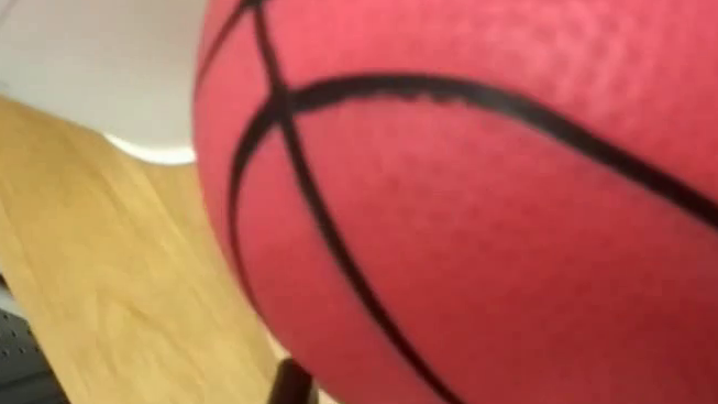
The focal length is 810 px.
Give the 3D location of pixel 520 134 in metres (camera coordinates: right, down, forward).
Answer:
(0.017, -0.007, 0.086)

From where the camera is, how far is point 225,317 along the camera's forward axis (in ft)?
0.81

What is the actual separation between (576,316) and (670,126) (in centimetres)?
2.4

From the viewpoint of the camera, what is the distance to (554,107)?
0.08 meters

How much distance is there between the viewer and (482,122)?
87 mm

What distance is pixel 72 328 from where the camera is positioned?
0.894ft

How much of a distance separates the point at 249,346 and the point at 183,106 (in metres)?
0.07

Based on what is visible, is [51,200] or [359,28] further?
[51,200]

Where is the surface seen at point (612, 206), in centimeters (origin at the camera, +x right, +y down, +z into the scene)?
(2.7, 0.1, 8.6)

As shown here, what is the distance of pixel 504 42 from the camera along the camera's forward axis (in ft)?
0.28

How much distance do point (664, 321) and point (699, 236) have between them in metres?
0.01

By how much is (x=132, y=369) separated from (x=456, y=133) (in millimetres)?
201

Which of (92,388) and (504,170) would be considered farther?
(92,388)

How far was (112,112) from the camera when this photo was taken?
230 millimetres

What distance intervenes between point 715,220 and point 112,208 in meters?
0.22

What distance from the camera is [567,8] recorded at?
8.3cm

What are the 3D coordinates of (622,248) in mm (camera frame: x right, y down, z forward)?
(29, 5, 88)

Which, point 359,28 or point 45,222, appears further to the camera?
point 45,222

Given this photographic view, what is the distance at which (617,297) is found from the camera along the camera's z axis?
0.300ft

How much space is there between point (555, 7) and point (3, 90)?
0.553ft

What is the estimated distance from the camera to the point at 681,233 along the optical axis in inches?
3.43
